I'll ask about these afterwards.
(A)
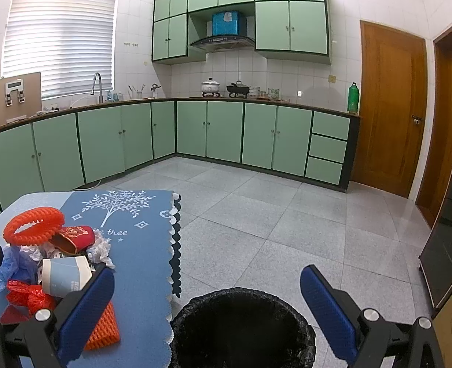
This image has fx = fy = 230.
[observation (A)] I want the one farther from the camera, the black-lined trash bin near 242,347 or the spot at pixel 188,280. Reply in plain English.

The farther one is the spot at pixel 188,280.

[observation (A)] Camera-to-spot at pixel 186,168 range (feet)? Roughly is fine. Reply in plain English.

The depth is 8ft.

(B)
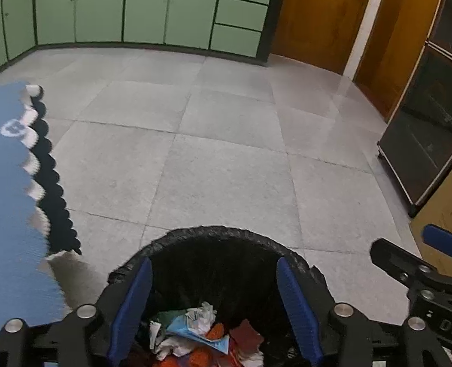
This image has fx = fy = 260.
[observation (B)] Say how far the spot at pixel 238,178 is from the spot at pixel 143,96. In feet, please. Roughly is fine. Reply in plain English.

Close to 2ft.

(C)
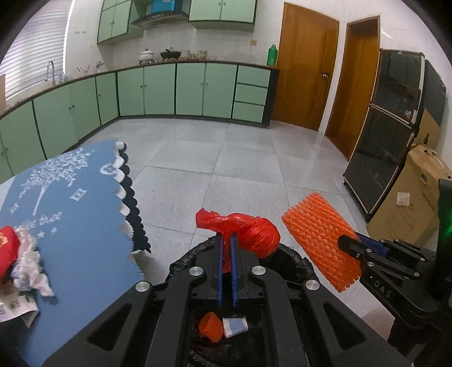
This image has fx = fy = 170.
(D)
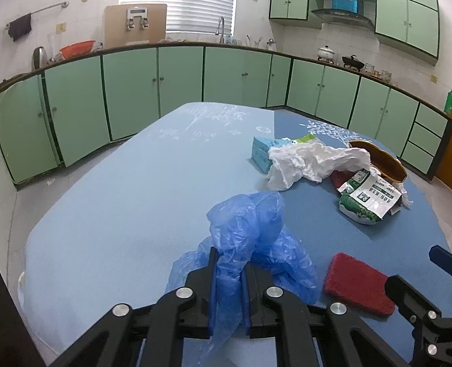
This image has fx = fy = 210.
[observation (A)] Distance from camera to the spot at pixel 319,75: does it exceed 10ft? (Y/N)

N.

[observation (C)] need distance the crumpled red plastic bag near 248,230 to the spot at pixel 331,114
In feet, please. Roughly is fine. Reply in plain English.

9ft or so.

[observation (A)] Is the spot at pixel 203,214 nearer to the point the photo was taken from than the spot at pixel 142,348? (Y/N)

N.

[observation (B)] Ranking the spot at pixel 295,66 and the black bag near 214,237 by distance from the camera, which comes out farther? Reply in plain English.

My answer is the spot at pixel 295,66.

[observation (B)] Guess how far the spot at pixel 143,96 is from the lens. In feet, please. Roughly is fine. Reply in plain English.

Around 4ft.

